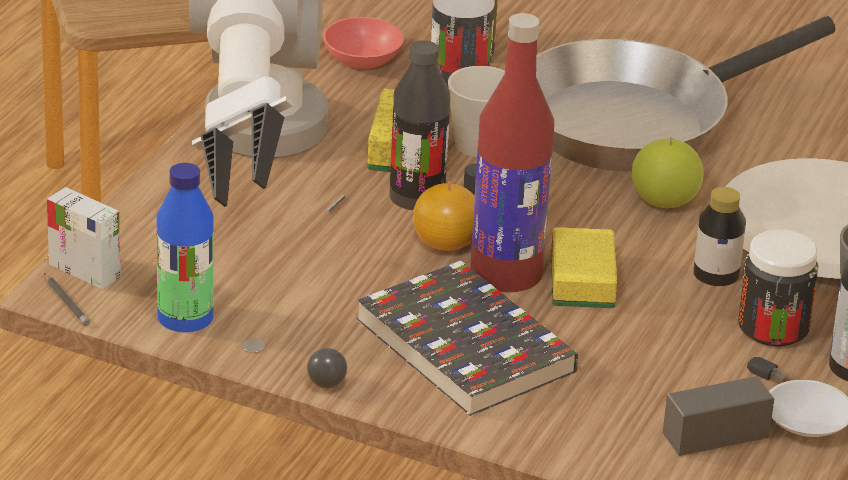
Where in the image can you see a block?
(718, 415)

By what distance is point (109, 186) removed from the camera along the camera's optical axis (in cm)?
451.8

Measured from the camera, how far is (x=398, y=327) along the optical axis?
9.442 ft

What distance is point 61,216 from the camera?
2938mm

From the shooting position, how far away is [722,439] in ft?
9.09

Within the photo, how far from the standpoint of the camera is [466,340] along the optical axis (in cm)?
286.4

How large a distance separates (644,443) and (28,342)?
159.5 centimetres

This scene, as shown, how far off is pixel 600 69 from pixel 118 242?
0.68 m

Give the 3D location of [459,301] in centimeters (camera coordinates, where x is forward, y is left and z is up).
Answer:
(292.0, -3.6, -6.2)

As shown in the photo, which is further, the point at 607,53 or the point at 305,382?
the point at 607,53

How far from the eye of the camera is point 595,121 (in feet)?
10.70

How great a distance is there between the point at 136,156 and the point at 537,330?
1817 mm

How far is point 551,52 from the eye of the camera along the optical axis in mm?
3311

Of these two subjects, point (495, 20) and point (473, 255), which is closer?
point (473, 255)

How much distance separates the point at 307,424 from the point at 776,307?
19.12 inches

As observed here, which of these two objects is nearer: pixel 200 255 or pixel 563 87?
pixel 200 255

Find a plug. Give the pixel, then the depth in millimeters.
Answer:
(767, 370), 2865 millimeters

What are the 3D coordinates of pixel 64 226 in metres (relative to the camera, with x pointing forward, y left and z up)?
(2.942, 0.368, 0.014)

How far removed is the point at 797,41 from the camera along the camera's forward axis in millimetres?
3321
